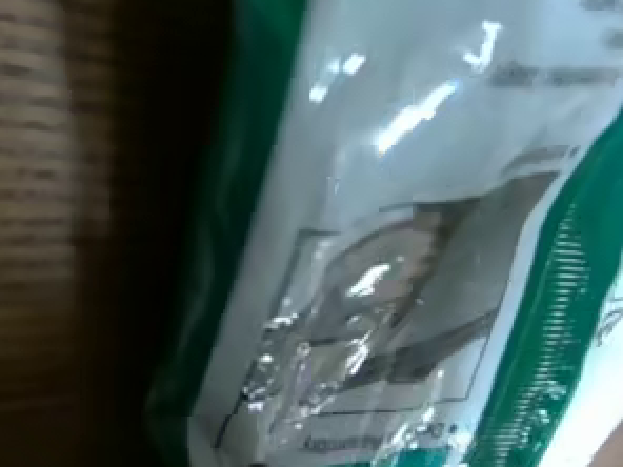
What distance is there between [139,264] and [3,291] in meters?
0.015

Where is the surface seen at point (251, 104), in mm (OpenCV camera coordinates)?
(-6, -13, 67)

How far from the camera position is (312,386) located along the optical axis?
9.3 centimetres

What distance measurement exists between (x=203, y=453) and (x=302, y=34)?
0.047 m

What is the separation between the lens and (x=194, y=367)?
0.248ft

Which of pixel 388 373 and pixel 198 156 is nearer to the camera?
pixel 198 156

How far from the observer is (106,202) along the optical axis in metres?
0.064

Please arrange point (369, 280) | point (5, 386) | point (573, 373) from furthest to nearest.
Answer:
point (573, 373), point (369, 280), point (5, 386)

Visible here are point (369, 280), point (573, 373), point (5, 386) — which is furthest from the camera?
point (573, 373)

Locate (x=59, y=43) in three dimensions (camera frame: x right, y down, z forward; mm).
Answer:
(-20, -15, 54)

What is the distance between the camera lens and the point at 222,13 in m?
0.062

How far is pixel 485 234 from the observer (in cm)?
10.7

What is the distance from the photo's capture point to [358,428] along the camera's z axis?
0.347ft

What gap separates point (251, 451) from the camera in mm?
86

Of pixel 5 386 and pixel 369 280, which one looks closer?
pixel 5 386

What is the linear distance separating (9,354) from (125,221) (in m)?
0.018

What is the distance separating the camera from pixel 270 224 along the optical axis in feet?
0.239

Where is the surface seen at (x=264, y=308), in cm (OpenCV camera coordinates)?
(-0.6, 0.9, 7.8)

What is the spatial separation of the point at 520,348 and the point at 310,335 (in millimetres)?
60

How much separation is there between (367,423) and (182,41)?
2.69 inches

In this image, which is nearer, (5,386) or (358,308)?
(5,386)

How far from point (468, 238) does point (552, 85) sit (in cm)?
2.4

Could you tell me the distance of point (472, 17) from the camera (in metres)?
0.082
